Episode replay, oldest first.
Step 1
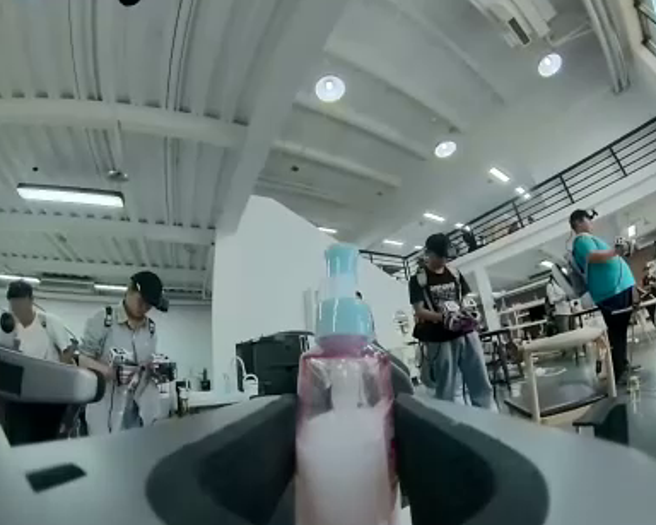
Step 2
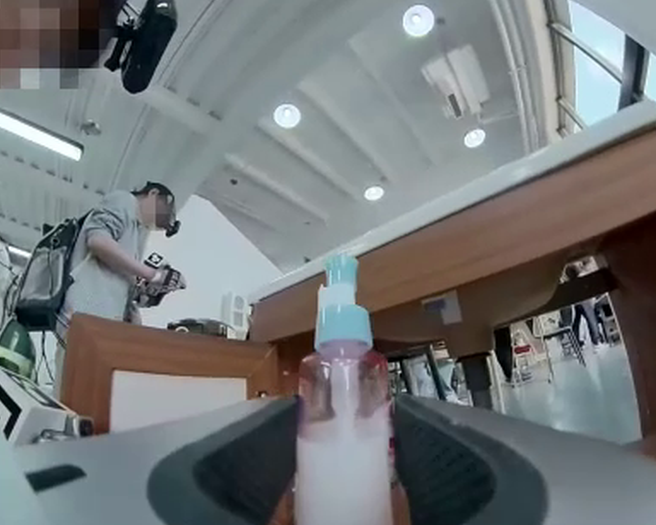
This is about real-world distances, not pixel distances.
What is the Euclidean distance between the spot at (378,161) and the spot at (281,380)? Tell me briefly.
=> About 6.79 metres.
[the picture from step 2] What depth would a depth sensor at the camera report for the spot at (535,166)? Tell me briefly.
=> Maybe 0.19 metres.
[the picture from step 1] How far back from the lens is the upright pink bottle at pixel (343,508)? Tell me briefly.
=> Maybe 0.07 metres.
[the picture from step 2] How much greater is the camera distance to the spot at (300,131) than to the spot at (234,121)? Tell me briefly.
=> Something like 3.39 metres.
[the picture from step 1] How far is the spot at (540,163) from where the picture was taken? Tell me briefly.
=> Roughly 4.30 metres from the viewpoint.
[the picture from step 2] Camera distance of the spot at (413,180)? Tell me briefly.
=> The depth is 6.86 metres.
